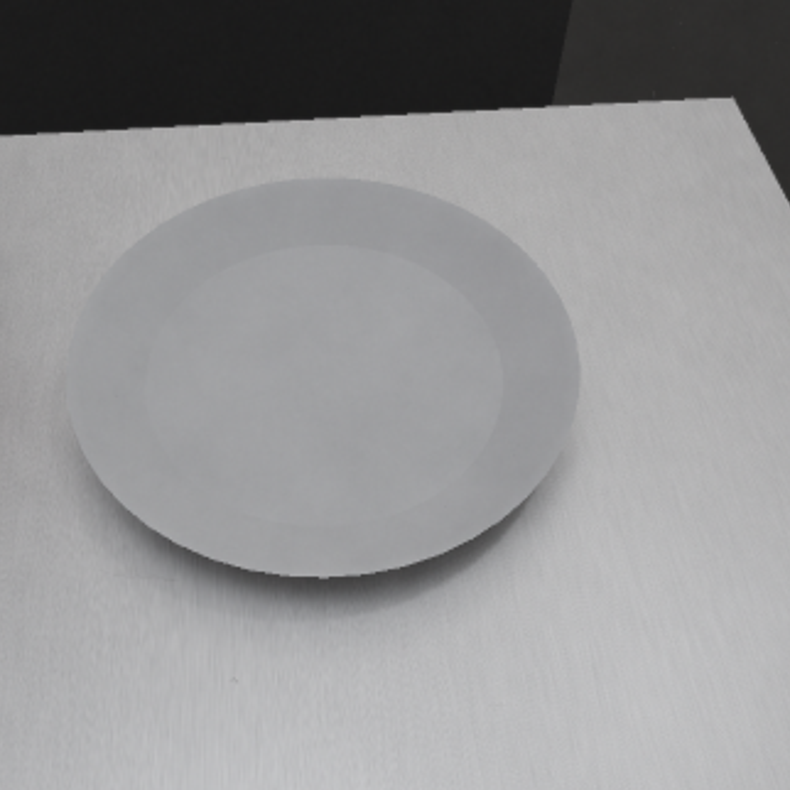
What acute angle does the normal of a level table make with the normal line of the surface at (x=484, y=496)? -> 30°
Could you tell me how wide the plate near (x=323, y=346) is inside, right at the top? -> 20.8 centimeters
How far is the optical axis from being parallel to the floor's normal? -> 37°
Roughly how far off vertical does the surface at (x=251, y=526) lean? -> 62°
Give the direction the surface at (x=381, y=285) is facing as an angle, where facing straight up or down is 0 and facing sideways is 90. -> 0°
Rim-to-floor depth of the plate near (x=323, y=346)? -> 1.6 centimeters
